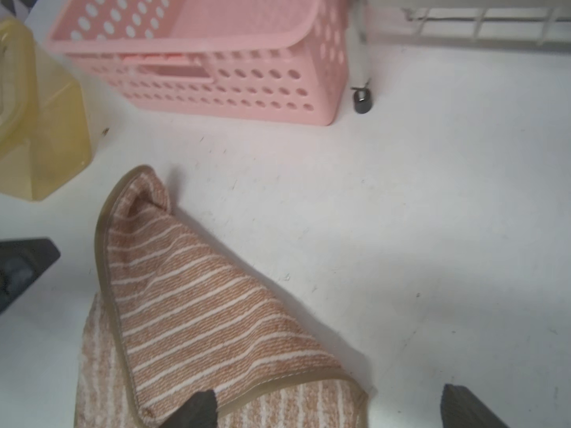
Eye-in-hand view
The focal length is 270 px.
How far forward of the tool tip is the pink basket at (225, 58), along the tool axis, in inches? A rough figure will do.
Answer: Approx. 5in
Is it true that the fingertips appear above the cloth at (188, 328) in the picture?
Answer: No
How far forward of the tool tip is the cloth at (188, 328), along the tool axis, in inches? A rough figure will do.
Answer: Approx. 3in
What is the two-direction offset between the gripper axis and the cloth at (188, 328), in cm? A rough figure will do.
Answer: Left: 8cm / down: 5cm
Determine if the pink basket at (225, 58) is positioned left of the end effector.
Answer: Yes
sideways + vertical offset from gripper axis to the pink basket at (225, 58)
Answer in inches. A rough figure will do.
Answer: Left: 2in / up: 4in
